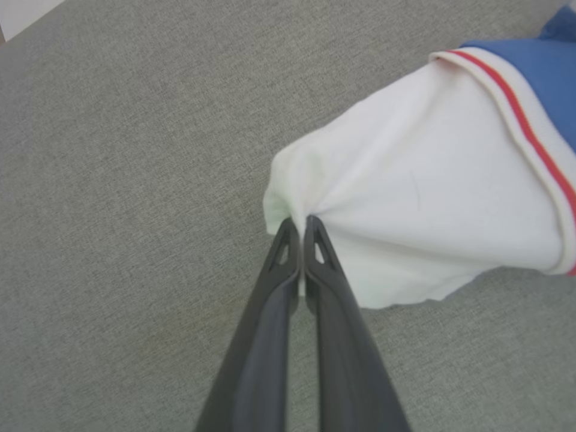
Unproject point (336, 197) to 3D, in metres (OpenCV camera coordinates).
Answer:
(0.018, -0.007, 0.107)

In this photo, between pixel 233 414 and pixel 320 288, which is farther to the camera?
pixel 320 288

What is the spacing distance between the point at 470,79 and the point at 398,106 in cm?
3.7

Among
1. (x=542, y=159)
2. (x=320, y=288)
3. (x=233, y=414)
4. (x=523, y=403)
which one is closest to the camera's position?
(x=233, y=414)

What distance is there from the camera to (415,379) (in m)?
0.140

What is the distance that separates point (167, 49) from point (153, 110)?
1.53 inches

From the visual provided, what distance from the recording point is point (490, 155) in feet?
0.386

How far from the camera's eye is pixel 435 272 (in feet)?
0.398

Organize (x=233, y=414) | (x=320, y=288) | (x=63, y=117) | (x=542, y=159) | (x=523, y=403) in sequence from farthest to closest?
(x=63, y=117), (x=523, y=403), (x=542, y=159), (x=320, y=288), (x=233, y=414)

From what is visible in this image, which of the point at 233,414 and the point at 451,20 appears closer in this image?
the point at 233,414

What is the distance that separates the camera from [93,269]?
0.159 metres

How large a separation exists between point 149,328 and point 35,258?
0.267 feet

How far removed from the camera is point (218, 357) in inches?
5.87

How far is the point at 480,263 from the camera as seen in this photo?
0.393ft

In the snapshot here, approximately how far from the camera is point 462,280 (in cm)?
13.3

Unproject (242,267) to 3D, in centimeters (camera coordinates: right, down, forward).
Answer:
(-2.4, 2.6, 15.0)

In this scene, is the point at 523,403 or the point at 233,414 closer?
the point at 233,414

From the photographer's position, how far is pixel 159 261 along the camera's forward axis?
0.155 m

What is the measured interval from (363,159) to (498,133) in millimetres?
62

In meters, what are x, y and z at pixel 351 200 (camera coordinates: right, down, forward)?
(0.023, -0.006, 0.107)

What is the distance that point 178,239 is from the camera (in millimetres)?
154

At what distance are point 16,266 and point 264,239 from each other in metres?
0.150

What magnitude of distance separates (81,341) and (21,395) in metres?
0.054
